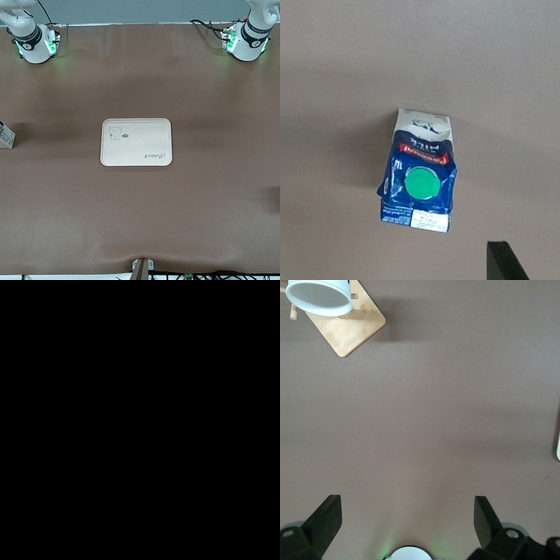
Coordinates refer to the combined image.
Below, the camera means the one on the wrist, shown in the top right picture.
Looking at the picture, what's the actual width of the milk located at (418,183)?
7.2cm
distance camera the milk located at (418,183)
41.6cm
